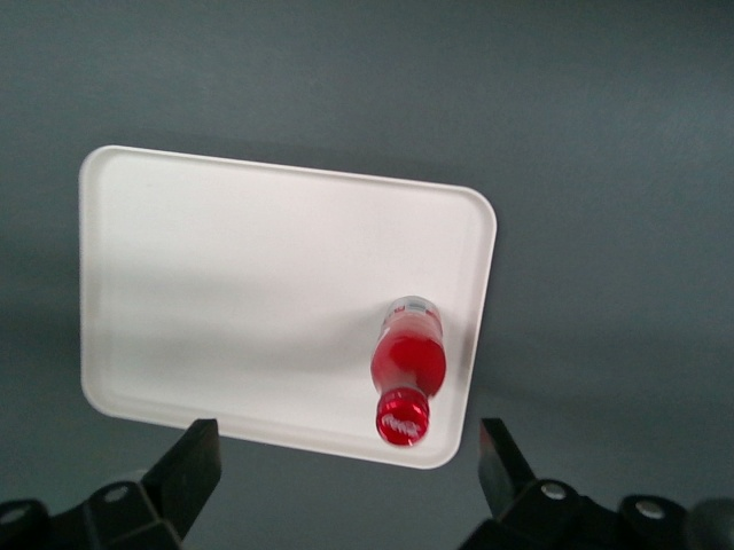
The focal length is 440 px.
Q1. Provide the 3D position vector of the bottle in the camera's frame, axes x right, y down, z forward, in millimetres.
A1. (22, 52, 271)

